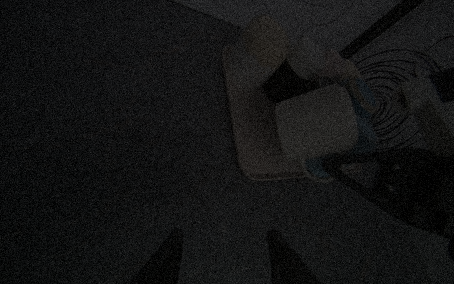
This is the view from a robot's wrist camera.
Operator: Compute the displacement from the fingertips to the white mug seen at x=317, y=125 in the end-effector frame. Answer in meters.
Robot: Right 0.111 m, then up 0.022 m, then forward 0.115 m
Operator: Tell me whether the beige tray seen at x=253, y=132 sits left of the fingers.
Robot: No
